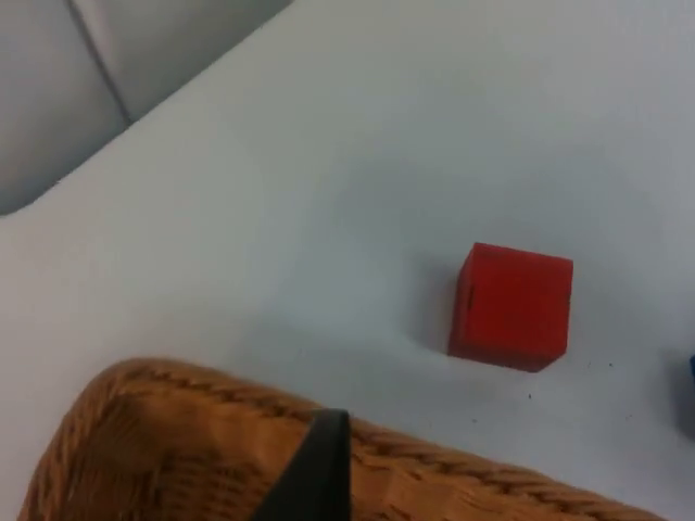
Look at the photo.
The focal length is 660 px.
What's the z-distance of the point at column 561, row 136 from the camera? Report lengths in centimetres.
The camera is 41.3 centimetres from the point at column 561, row 136.

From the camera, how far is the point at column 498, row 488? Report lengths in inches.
About 10.9 inches from the camera.

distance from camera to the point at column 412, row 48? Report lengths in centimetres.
About 43.4 centimetres.

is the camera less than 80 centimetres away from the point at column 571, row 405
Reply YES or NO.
YES

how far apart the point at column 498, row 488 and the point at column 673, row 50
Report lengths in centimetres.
I'd say 32.2 centimetres.

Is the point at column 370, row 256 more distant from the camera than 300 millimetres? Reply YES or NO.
YES

